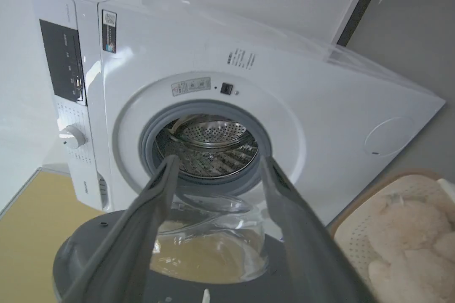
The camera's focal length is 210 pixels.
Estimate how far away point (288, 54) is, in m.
0.354
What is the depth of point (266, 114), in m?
0.455
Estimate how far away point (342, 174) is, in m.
0.541
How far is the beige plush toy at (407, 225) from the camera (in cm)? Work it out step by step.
Actual size ≈ 9.6 cm
Opposite edges: (396, 196), (416, 249)
Size in the image = √((416 - 396)² + (249 - 196)²) = 57 px
Depth = focal length × actual size / size in the image = 210 × 9.6 / 57 = 35.4 cm
